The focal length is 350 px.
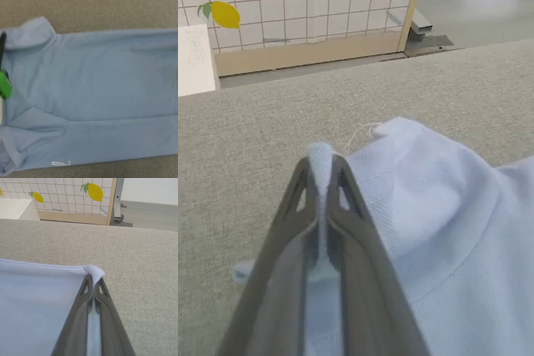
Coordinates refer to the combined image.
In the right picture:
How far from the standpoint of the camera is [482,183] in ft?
0.604

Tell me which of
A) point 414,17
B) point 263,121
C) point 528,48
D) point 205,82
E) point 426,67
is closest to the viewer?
point 263,121

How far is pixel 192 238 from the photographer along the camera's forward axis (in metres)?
0.167

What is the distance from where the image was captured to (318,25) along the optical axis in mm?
741

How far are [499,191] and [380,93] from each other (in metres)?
0.110

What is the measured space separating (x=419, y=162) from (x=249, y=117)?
0.119 metres

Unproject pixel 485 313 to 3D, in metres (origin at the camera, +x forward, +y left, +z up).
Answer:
(0.160, -0.054, -0.057)

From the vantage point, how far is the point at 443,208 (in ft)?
0.565

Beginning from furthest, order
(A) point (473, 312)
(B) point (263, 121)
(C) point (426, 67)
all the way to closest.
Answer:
(C) point (426, 67) > (B) point (263, 121) > (A) point (473, 312)

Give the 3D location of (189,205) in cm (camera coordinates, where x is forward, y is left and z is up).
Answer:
(17.7, 9.0, -1.5)

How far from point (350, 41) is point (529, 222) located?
28.53 inches

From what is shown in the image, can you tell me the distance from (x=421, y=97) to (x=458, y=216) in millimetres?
108

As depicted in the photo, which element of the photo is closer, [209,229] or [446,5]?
[209,229]

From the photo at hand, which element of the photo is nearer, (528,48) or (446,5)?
(528,48)

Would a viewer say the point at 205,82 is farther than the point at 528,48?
Yes

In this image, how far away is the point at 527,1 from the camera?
1144 mm

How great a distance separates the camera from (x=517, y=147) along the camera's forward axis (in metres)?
0.231

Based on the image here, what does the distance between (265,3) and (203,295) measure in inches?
25.82

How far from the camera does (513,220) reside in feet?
0.605

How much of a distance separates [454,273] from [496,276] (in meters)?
0.018

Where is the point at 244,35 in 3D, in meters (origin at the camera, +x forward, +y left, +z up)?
(0.694, 0.240, 0.309)

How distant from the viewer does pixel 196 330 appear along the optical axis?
0.143 meters

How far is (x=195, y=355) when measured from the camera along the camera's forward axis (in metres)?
0.138
